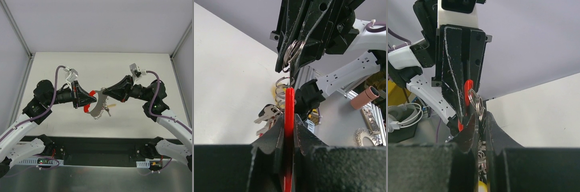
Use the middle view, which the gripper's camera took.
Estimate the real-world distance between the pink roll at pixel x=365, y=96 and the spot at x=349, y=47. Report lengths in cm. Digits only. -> 53.1
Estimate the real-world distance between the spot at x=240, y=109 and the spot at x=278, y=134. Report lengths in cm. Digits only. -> 44.7
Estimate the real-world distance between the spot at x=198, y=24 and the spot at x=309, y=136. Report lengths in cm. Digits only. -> 72.7
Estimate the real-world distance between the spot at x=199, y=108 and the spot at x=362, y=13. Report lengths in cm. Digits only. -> 67.9
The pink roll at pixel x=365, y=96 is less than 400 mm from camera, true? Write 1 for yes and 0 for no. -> 0
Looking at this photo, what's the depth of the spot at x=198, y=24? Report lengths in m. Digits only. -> 0.628
